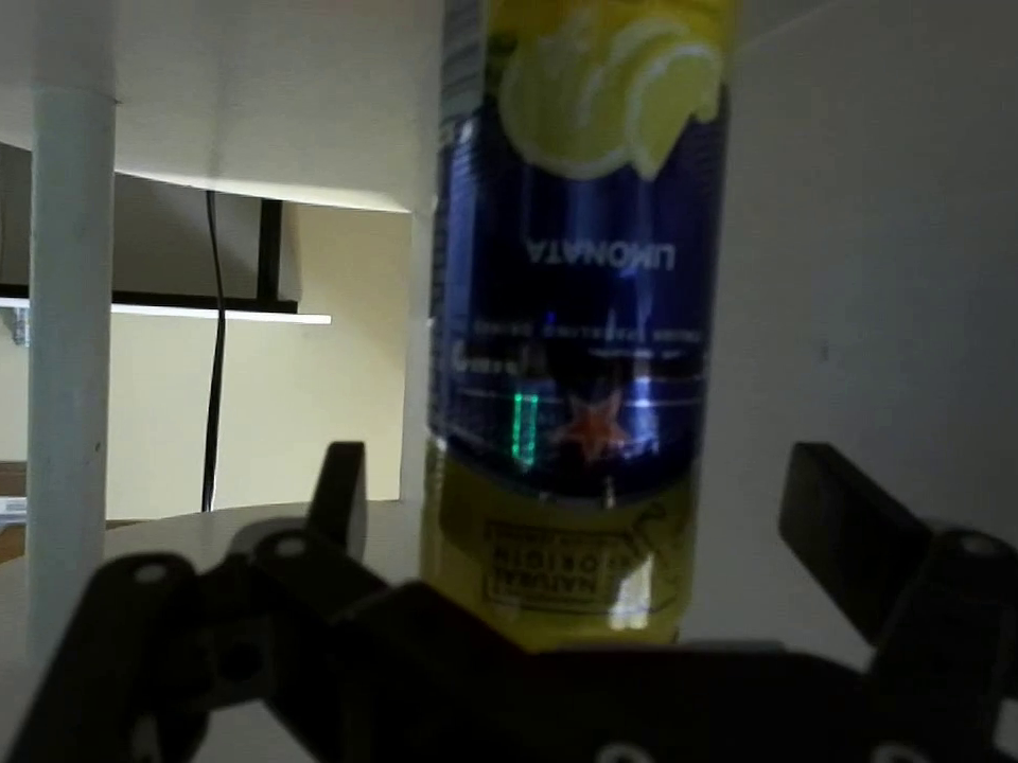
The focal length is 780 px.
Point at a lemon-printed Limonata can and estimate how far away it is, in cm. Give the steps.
Position in the image: (575, 308)
Edge pixels: (430, 314), (710, 329)
Size in pixels = sqrt((710 - 430)**2 + (329 - 314)**2) = 280 px
Physical size ~ 5.3 cm
Depth = focal length * physical size / size in pixels = 780 * 5.3 / 280 = 14.8 cm
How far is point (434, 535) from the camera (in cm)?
15.4
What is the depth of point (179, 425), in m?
2.328
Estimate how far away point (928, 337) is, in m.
0.165
